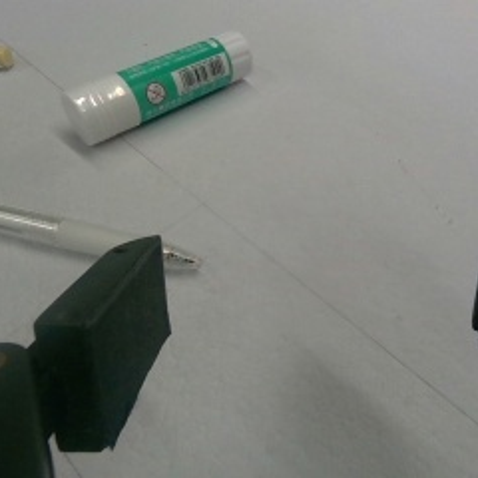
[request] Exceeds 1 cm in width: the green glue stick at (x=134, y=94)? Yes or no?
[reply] yes
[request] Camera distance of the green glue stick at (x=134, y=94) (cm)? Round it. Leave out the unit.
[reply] 20
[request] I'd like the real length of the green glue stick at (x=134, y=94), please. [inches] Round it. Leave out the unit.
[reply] 4
